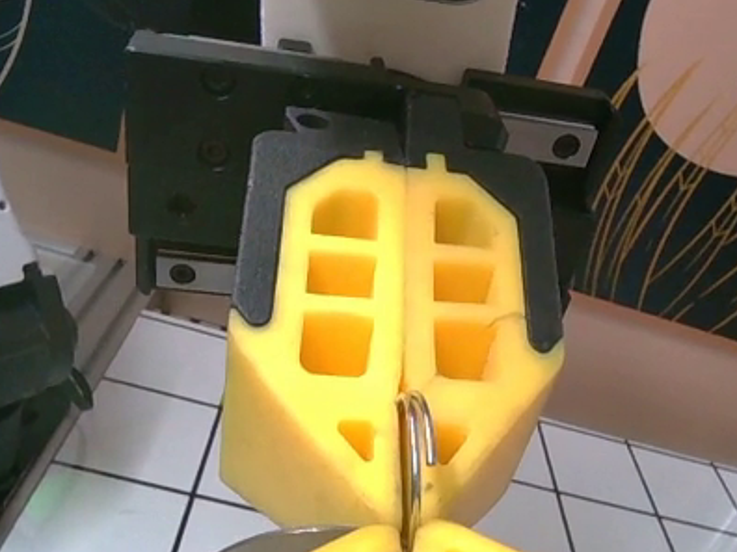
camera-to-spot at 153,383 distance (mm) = 607
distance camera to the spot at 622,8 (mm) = 633
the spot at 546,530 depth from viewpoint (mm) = 592
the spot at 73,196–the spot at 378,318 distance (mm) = 687
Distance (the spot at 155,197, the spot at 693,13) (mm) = 618
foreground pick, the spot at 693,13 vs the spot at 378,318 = spot at 378,318
